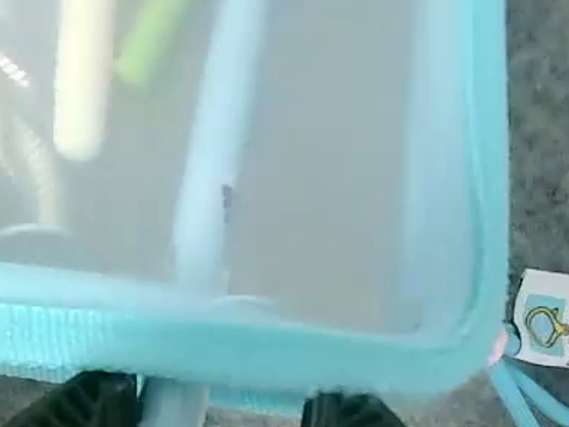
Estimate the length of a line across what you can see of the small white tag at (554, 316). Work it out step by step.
Actual size ≈ 3.1 cm
Edges: (549, 365), (560, 273)
Apparent size = √((560 - 549)² + (365 - 273)²) = 93 px
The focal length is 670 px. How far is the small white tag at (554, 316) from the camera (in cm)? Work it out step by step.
Depth = focal length × actual size / apparent size = 670 × 3.1 / 93 = 22.3 cm
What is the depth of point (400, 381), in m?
0.12
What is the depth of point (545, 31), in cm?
20.2
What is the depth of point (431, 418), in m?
0.23
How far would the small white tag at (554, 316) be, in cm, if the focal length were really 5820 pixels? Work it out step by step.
Depth = focal length × actual size / apparent size = 5820 × 3.1 / 93 = 194.0 cm
